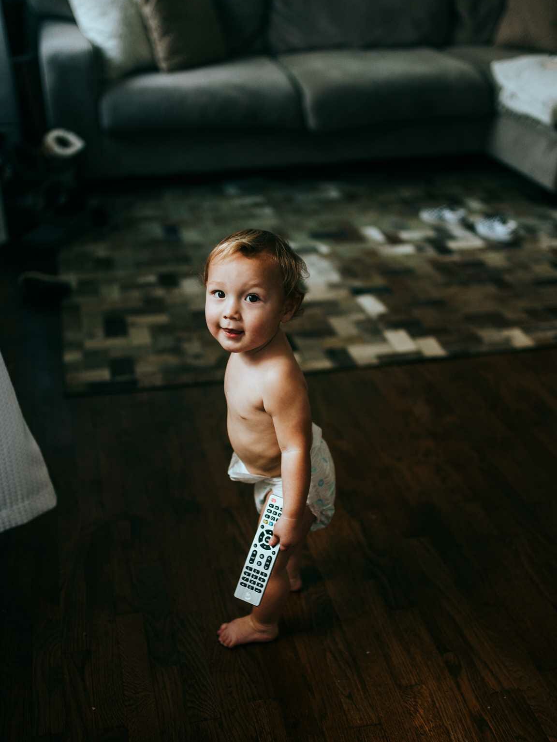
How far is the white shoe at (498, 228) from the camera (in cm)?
301.2
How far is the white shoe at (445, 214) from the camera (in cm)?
317.6
